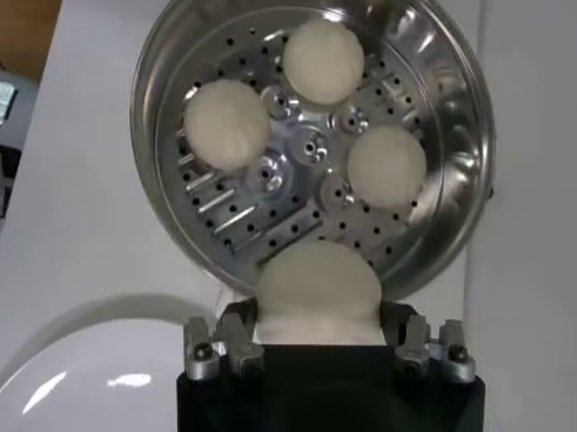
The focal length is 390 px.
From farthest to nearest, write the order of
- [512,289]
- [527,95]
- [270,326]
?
[527,95] → [512,289] → [270,326]

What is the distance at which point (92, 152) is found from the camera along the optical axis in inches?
18.87

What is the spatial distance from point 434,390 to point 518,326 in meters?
0.502

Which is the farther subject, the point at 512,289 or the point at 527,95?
the point at 527,95

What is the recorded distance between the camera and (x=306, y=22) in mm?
382

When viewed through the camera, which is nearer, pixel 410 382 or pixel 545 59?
pixel 410 382

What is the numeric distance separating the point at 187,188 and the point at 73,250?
21.2cm

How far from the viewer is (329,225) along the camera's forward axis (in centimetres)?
36.4

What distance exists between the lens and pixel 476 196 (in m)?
0.316

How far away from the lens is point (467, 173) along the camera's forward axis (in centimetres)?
33.8

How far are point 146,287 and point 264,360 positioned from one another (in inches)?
14.13

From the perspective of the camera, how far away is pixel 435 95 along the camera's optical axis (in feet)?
1.226

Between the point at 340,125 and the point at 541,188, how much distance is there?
15.84 inches

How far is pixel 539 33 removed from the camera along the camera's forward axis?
0.624 m

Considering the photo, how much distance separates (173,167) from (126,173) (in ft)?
0.564

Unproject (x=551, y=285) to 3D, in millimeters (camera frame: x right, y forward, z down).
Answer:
(394, 560, 105)

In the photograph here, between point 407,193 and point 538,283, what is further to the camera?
point 538,283

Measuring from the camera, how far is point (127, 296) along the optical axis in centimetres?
46.4

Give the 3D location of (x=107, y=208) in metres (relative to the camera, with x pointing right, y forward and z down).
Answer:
(-0.220, 0.473, -0.009)

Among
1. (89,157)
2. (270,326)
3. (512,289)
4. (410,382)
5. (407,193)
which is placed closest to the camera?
(410,382)

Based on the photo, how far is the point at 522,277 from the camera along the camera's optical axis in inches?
21.81

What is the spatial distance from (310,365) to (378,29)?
0.348 meters

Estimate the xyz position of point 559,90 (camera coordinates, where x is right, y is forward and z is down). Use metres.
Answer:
(0.445, 0.614, -0.205)
